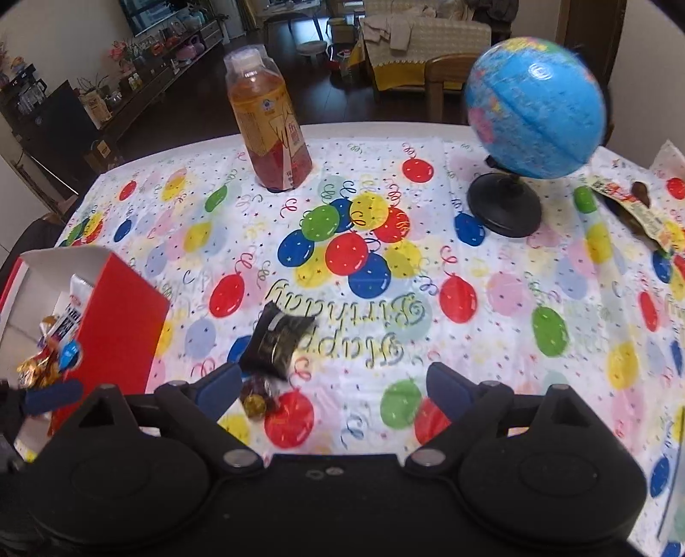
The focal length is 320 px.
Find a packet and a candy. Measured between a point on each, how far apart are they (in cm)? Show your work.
Packet: at (278, 343), depth ≈ 26.8 cm
Candy: at (257, 401), depth ≈ 24.9 cm
Difference in the image plane ≈ 5.0 cm
Depth difference = 26.8 - 24.9 = 1.9 cm
Straight-line distance = √(difference in the image plane² + depth difference²) = √(5.0² + 1.9²) = 5.3 cm
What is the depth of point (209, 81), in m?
2.411
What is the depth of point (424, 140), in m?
0.406
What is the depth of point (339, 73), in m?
2.040
